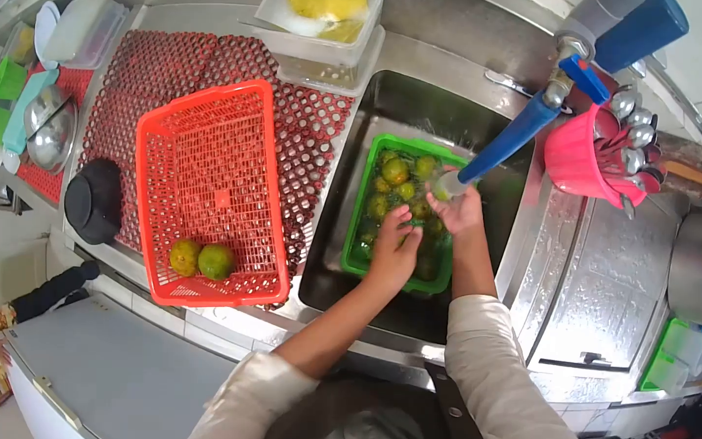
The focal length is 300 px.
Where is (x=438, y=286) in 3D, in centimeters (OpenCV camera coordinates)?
(19.7, 15.3, 64.8)

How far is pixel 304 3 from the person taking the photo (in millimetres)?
319

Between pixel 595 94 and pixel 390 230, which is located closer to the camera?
pixel 595 94

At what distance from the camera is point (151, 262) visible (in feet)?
1.276

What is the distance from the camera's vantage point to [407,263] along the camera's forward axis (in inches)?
14.28

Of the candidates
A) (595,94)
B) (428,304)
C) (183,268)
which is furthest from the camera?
(428,304)

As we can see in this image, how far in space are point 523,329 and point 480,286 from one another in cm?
14.7

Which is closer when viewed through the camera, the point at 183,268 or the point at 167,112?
the point at 167,112

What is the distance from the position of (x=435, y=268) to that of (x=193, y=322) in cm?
148.6

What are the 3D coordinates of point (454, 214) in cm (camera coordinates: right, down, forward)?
(17.8, -1.0, 49.7)

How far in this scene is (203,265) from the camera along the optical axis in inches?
15.89

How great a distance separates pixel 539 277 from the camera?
0.439 metres

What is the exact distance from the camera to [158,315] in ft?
5.004

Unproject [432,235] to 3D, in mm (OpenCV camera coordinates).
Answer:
(187, 36, 673)

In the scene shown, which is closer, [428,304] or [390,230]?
[390,230]

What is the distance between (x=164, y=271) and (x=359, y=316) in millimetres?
333

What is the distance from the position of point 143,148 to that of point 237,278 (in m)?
0.269

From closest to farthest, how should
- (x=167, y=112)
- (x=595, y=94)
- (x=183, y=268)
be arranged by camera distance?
(x=595, y=94) < (x=167, y=112) < (x=183, y=268)

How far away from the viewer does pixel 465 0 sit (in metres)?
0.284

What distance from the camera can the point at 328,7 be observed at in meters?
0.322

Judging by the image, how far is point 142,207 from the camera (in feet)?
1.248

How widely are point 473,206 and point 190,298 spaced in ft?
1.525

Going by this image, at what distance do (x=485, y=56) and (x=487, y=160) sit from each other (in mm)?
285
